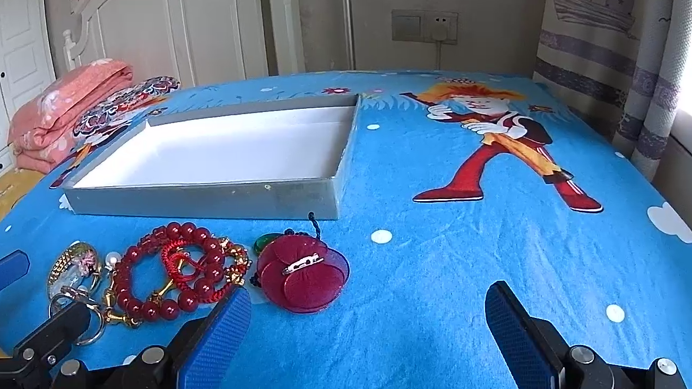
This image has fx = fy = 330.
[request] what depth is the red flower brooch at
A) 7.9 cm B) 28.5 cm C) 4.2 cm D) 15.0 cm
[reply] D)
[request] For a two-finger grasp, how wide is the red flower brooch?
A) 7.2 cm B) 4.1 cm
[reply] B)
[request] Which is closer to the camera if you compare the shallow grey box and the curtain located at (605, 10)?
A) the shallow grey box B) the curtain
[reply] A)
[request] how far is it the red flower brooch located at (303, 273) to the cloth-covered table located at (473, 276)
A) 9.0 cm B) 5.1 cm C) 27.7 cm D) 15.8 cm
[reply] A)
